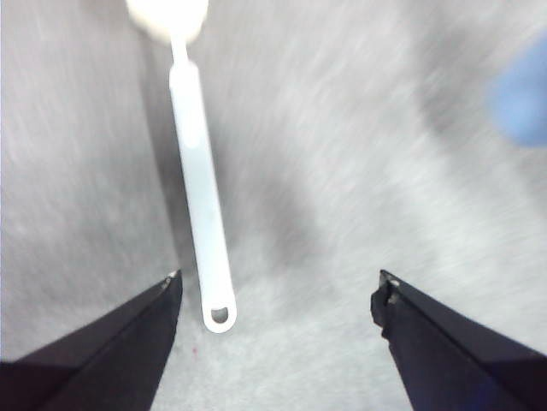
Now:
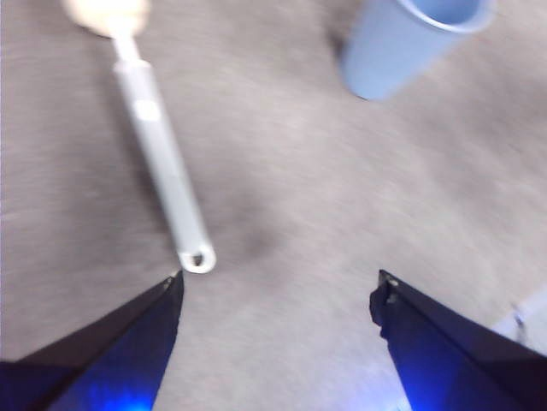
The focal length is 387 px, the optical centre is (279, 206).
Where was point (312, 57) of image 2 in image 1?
[381, 95]
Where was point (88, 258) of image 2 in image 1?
[99, 291]
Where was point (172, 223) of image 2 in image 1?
[199, 263]
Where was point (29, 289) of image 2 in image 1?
[26, 319]
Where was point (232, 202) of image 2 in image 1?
[271, 248]
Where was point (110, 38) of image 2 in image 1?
[166, 48]
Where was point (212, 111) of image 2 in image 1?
[263, 140]
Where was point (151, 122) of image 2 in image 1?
[196, 144]
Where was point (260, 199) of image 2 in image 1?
[302, 249]
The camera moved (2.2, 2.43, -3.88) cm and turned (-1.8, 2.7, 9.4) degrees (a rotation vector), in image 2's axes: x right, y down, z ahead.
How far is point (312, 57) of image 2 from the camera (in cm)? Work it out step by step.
In image 1: (381, 95)
Lens distortion: small
Without the rotation = (381, 95) rotated by (1.8, -2.7, -9.4) degrees = (342, 69)
Shift in x = 342 - 312 = 30 px
Pixels from centre = 342 - 279 = 63 px
Depth = (focal length · move right - pixels from centre · move ahead) / shift = (387 · 2.2 - 63 · (-3.88)) / 30 = (851.4 - (-244.44)) / 30 = 1095.84 / 30 = 36.5 cm
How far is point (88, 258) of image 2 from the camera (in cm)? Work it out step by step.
In image 1: (99, 291)
Lens distortion: small
Without the rotation = (99, 291) rotated by (1.8, -2.7, -9.4) degrees = (94, 310)
Shift in y = 310 - 258 = 52 px
Pixels from centre = 310 - 206 = 104 px
Depth = (focal length · move down - pixels from centre · move ahead) / shift = (387 · 2.43 - 104 · (-3.88)) / 52 = (940.41 - (-403.52)) / 52 = 1343.93 / 52 = 25.8 cm
